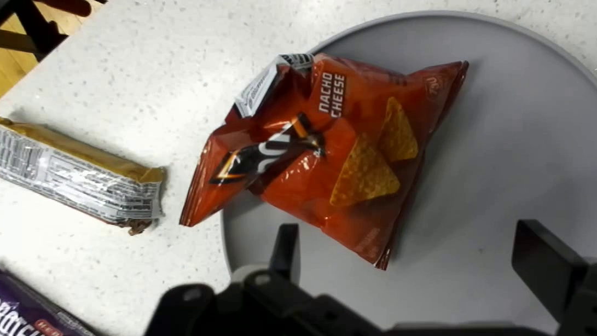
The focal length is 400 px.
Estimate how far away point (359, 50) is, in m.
0.242
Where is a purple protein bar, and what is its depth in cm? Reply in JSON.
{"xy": [44, 330], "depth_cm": 29.1}
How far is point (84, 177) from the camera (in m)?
0.259
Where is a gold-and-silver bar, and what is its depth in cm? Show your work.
Pixel: (77, 169)
Edges: (60, 202), (82, 142)
Size in the image = sqrt((82 - 60)^2 + (202 - 142)^2) = 64 px
True size: about 4.3 cm
Distance from the camera = focal length * true size / size in the image = 400 * 4.3 / 64 = 26.9 cm
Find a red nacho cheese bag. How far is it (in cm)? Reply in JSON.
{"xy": [323, 159], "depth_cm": 20.7}
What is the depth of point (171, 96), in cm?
26.9
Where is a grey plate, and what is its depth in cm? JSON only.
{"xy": [525, 163], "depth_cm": 25.4}
